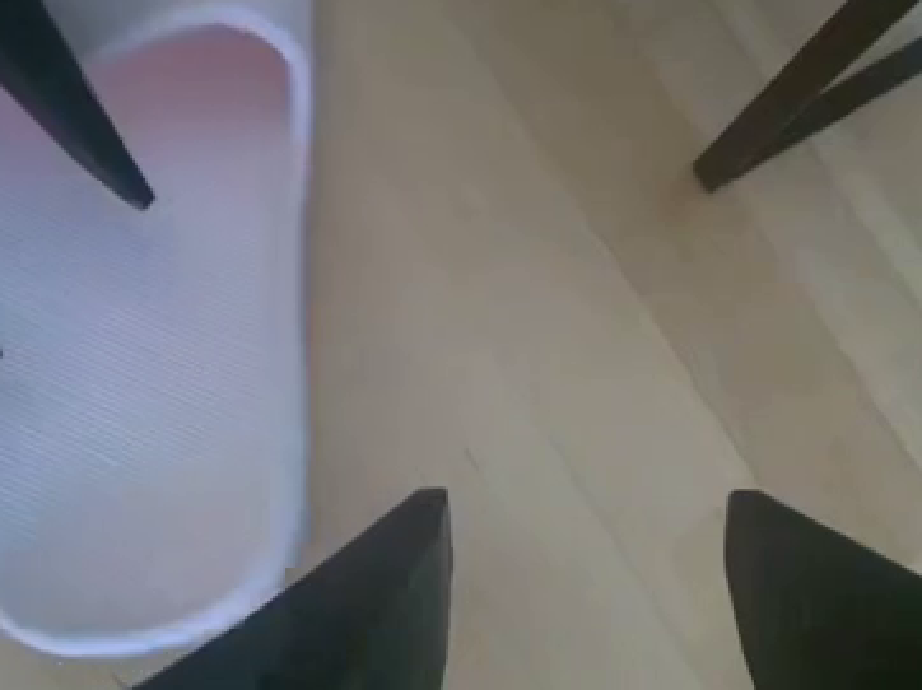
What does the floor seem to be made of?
Wood
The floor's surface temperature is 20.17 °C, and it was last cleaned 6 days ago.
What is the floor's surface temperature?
20.17 °C
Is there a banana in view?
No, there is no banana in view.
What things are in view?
Floor, white-rimmed object, dark leg-like pieces, gripper fingers
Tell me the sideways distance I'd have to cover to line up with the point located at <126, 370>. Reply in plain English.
4.4 inches left.
